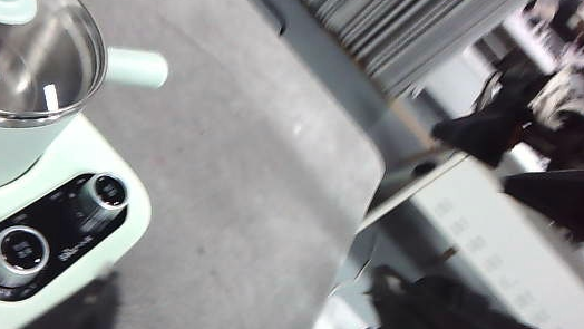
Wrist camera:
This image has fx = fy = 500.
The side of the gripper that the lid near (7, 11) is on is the left.
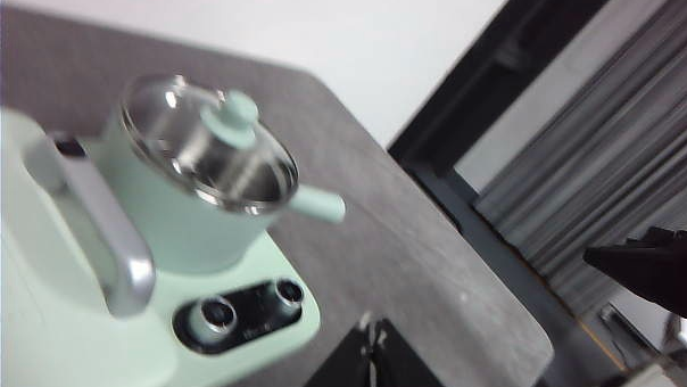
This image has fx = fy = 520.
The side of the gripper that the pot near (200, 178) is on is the left.
